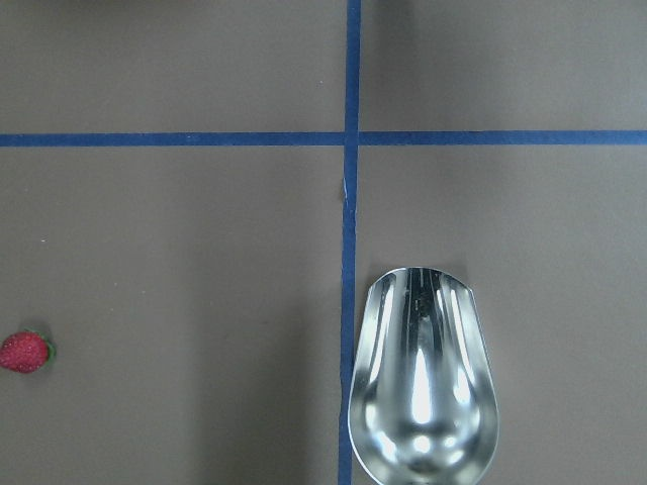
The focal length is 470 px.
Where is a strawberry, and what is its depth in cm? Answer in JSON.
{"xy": [25, 352], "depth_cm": 34.5}
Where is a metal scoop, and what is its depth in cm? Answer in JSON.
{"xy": [423, 378], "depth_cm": 31.7}
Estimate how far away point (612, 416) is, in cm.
32.9
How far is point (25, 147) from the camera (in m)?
0.368
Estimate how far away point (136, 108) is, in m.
0.358
